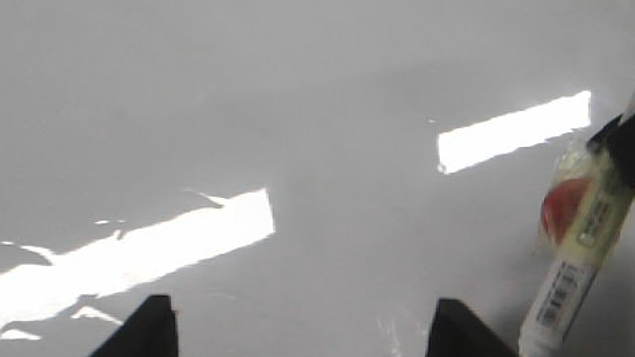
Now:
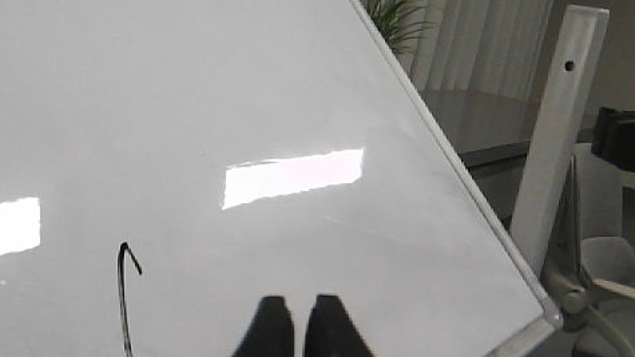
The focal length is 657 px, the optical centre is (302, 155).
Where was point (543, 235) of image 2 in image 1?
out of view
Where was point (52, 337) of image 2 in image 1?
[302, 343]
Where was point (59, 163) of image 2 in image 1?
[279, 149]
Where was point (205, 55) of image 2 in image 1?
[413, 6]
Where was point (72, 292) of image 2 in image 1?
[315, 289]
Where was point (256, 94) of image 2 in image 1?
[477, 39]
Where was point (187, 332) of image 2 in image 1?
hidden
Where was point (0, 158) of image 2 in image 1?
[220, 152]
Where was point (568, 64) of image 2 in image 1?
out of view
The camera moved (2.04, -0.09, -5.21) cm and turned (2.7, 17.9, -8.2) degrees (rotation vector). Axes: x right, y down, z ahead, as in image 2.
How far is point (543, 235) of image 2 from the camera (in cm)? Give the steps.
In image 1: out of view, so can't triangulate
Depth by eye ≈ 66.4 cm
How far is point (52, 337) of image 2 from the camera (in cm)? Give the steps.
In image 1: (302, 343)
Lens distortion: small
With the camera's turn undone = (302, 343) rotated by (-2.7, -17.9, 8.2) degrees = (57, 372)
Parallax in y = 372 − 337 = 35 px
Pixels from centre = 372 − 155 = 217 px
Depth = (focal length × move down − pixels from centre × move ahead) / parallax = (657 × (-0.09) − 217 × (-5.21)) / 35 = (-59.13 − (-1130.57)) / 35 = 1071.44 / 35 = 30.6 cm
